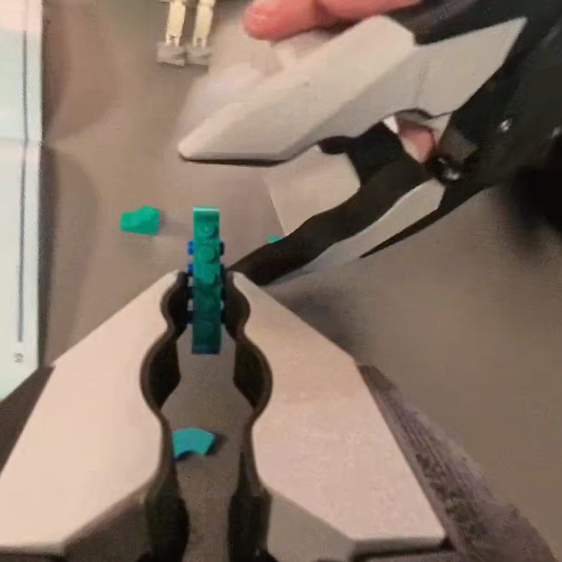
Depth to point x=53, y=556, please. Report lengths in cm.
Point x=53, y=556 sits 5.5 centimetres from the camera.

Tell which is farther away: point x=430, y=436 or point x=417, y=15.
In terms of distance to the camera, between point x=430, y=436 and point x=417, y=15 the larger belongs to point x=417, y=15.

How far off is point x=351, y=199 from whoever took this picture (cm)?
In this image, the depth of point x=351, y=199 is roughly 19.7 centimetres.

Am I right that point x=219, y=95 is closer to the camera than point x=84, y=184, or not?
No.

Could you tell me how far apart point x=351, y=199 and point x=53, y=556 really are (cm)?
Straight-line distance, point x=351, y=199 to point x=53, y=556: 16.7 centimetres.

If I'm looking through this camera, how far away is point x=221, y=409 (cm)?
Point x=221, y=409 has a depth from the camera of 17.4 centimetres.

